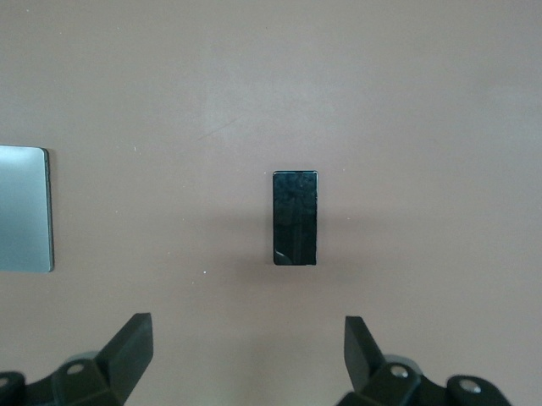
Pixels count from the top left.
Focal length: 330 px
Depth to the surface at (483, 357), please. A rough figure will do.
The camera is 57 cm from the surface at (483, 357).
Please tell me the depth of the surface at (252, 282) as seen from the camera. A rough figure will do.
Around 56 cm.
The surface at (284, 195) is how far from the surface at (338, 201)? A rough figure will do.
9 cm
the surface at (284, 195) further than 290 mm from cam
yes
